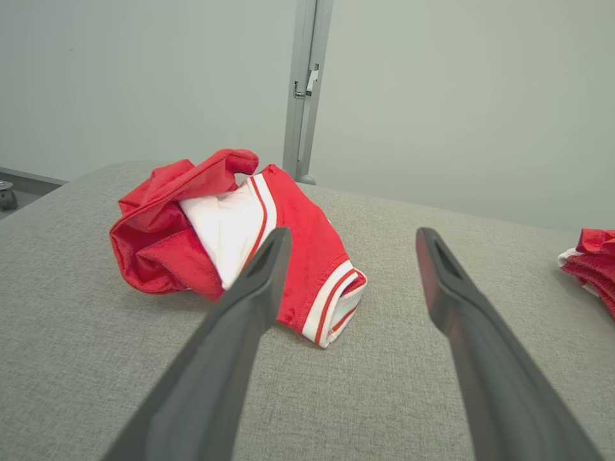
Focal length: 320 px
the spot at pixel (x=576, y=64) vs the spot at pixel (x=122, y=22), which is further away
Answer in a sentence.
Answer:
The spot at pixel (x=122, y=22) is further away.
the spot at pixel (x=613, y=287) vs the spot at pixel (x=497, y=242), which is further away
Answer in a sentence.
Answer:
The spot at pixel (x=497, y=242) is further away.
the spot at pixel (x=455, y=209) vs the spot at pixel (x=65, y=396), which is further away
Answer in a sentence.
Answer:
The spot at pixel (x=455, y=209) is further away.
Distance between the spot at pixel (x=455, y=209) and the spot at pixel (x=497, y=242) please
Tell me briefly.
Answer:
Estimated: 0.376 metres.
